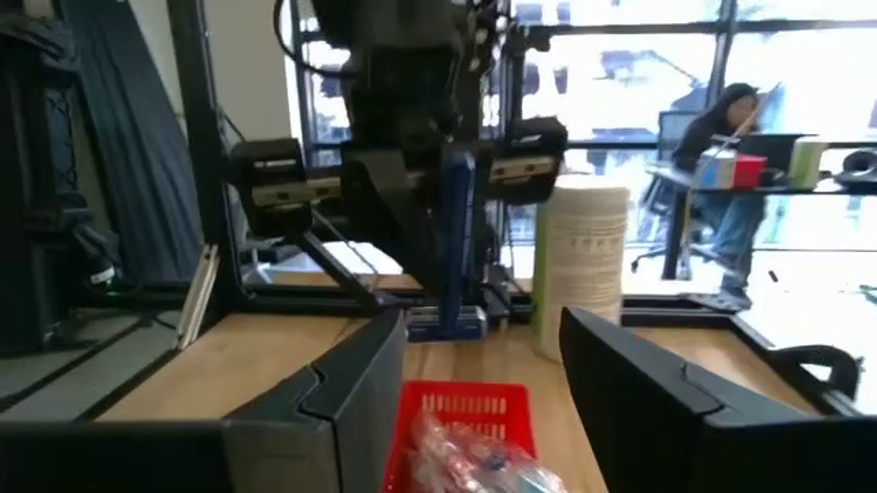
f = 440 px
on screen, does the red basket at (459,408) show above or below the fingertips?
below
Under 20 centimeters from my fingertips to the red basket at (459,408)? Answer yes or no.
no
